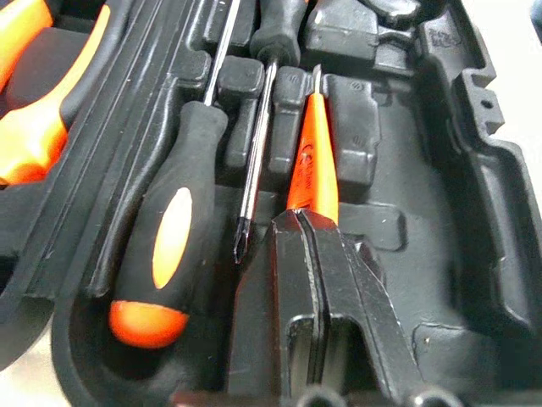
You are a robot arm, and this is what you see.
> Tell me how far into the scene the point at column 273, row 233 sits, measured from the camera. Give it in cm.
8.0
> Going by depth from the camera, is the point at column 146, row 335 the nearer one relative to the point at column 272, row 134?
Yes
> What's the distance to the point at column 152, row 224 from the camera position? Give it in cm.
9.3
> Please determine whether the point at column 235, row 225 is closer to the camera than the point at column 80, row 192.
No
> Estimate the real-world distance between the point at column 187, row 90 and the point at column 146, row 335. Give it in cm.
8.8
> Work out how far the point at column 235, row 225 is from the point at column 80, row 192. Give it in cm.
4.8
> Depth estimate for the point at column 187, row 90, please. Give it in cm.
12.7
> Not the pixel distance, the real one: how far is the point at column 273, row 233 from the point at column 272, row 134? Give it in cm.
5.4
